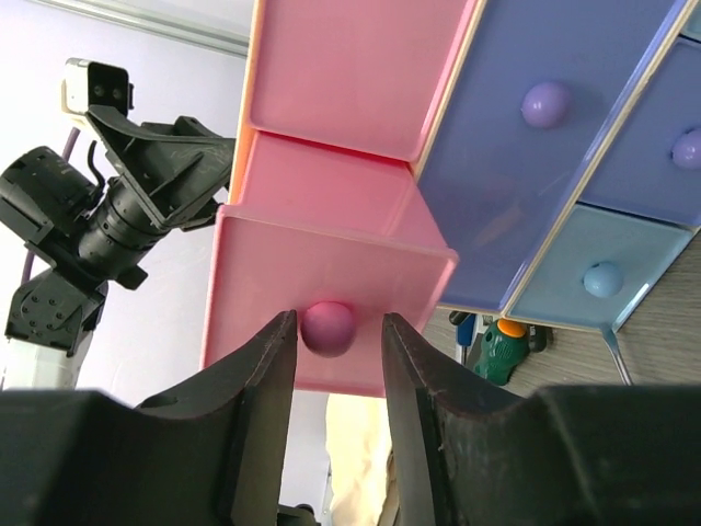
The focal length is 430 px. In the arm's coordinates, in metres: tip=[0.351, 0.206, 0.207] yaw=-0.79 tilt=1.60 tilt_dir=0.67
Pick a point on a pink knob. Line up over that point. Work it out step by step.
Pink knob: at (326, 329)
Going straight down, the gripper lands at: (338, 319)
Offset right in the picture: about 0.003 m
Offset up in the picture: about -0.007 m
Picture right, in the arm's axes = (cos(yaw), sin(yaw)) = (cos(-0.79), sin(-0.79)) = (0.704, -0.710)
Picture up, in the arm's axes = (-sin(yaw), cos(yaw)) = (0.710, 0.704)
Move = offset right * picture right + offset up * picture up = 0.003 * (0.704, -0.710) + (-0.007) * (0.710, 0.704) = (-0.003, -0.007) m
Goal = tip + move = (0.351, 0.206) + (-0.003, -0.007) = (0.348, 0.199) m
Distance to move = sqrt((-0.003)^2 + (-0.007)^2) = 0.008 m
Lined up already (within 0.02 m)? 0.008 < 0.02, so yes
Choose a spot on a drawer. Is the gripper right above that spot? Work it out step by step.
Drawer: at (611, 254)
Going straight down, the gripper lands at: (338, 319)
Offset right in the picture: about 0.008 m
Offset up in the picture: about 0.075 m
Picture right, in the arm's axes = (cos(yaw), sin(yaw)) = (cos(-0.79), sin(-0.79)) = (0.704, -0.710)
Picture up, in the arm's axes = (-sin(yaw), cos(yaw)) = (0.710, 0.704)
Move = offset right * picture right + offset up * picture up = 0.008 * (0.704, -0.710) + 0.075 * (0.710, 0.704) = (0.059, 0.047) m
Goal = tip + move = (0.351, 0.206) + (0.059, 0.047) = (0.410, 0.253) m
Distance to move = sqrt(0.059^2 + 0.047^2) = 0.075 m
Lined up (within 0.02 m)? 0.075 >= 0.02, so no
